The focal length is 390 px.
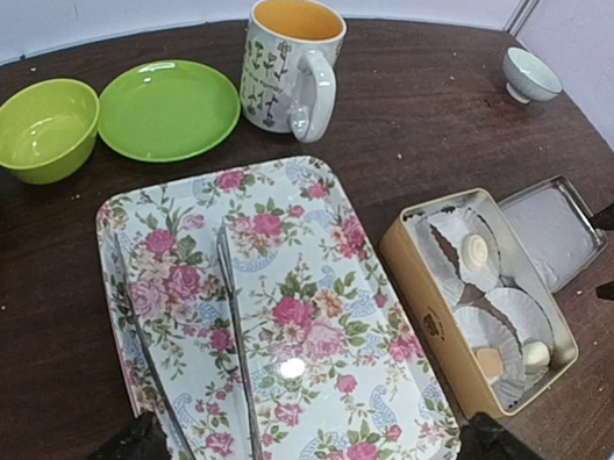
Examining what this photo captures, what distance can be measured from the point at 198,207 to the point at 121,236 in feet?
0.23

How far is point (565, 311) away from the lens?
0.37 m

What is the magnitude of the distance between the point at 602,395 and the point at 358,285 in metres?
0.32

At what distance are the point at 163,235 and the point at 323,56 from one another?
0.664 feet

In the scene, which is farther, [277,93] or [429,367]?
[277,93]

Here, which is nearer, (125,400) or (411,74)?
(125,400)

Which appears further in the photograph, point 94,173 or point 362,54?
point 362,54

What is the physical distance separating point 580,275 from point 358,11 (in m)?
0.54

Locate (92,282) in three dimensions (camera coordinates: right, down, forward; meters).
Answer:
(-0.171, 0.042, 0.279)

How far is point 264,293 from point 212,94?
23.0cm

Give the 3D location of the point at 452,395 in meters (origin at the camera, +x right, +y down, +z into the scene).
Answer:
(0.124, 0.140, 0.297)

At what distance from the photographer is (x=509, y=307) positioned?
0.35m

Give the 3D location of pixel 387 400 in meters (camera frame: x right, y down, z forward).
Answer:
(0.062, 0.131, 0.278)

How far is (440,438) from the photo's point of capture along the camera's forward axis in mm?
269

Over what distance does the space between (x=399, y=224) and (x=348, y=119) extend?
0.17 m

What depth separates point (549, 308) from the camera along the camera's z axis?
0.31 metres

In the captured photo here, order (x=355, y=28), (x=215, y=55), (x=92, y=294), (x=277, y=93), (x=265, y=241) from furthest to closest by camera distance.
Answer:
(x=355, y=28)
(x=215, y=55)
(x=277, y=93)
(x=265, y=241)
(x=92, y=294)

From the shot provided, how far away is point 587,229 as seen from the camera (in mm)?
445

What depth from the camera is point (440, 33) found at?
0.62m

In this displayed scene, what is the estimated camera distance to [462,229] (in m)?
0.38

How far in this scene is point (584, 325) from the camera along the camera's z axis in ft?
1.19

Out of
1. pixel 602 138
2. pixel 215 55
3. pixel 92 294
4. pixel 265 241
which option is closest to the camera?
pixel 92 294

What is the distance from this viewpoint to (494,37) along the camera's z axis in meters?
0.68
